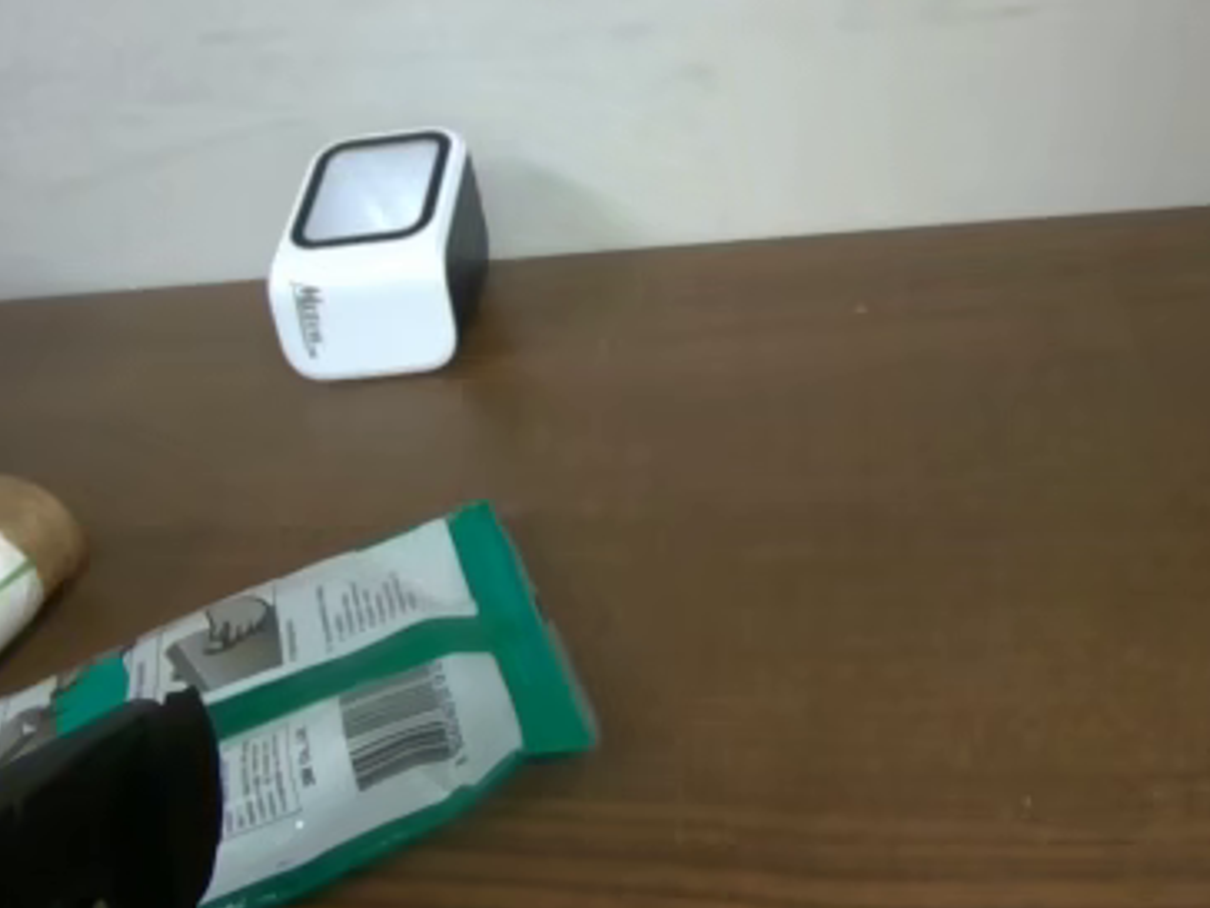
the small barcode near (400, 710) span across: 3 cm
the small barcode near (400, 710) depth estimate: 32 cm
